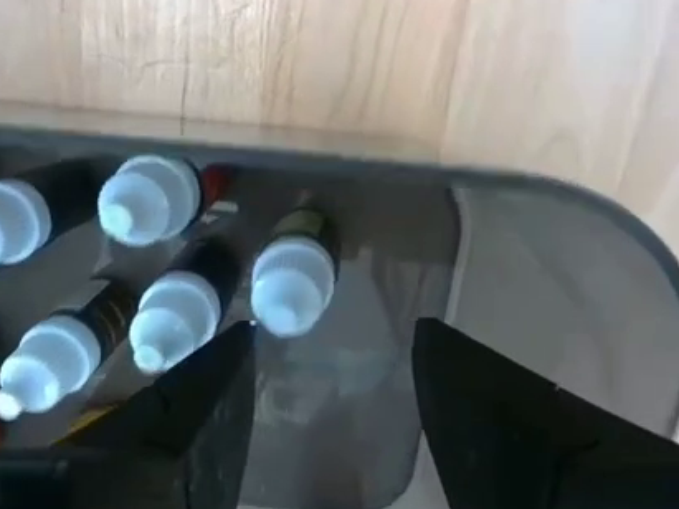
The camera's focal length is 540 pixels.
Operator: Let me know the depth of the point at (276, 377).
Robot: 0.162 m
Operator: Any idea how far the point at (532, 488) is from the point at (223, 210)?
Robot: 0.104 m
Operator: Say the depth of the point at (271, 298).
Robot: 0.106 m
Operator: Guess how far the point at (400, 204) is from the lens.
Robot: 0.145 m
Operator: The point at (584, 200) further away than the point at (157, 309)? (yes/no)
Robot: yes
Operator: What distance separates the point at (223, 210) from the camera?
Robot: 0.145 m
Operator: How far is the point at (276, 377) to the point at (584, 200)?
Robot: 0.098 m
